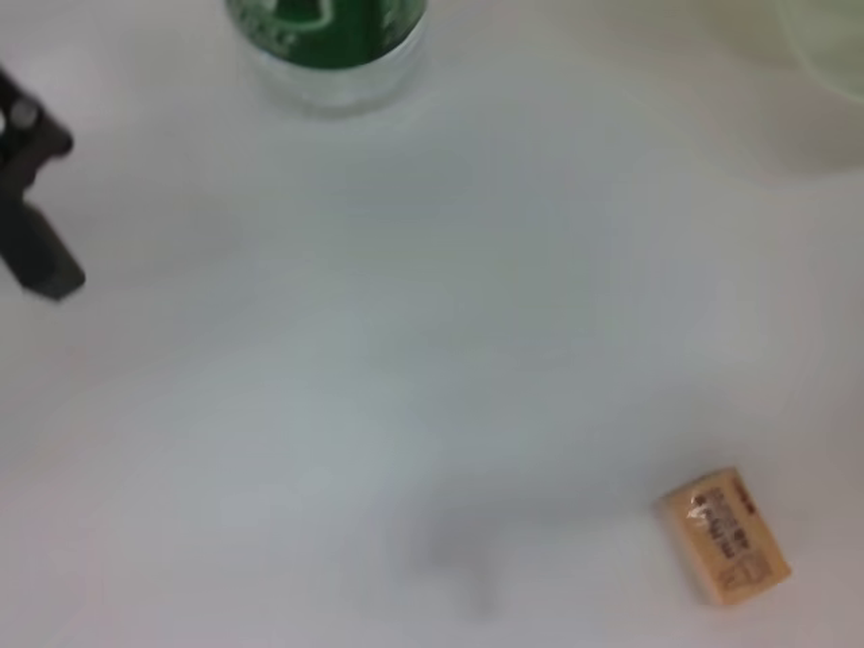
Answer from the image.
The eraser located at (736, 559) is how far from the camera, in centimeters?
21.8 cm

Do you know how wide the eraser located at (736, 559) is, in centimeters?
2.3 cm

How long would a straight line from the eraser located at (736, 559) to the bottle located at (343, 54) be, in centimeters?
17.0 cm

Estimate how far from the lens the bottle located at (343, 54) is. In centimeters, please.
22.0 cm

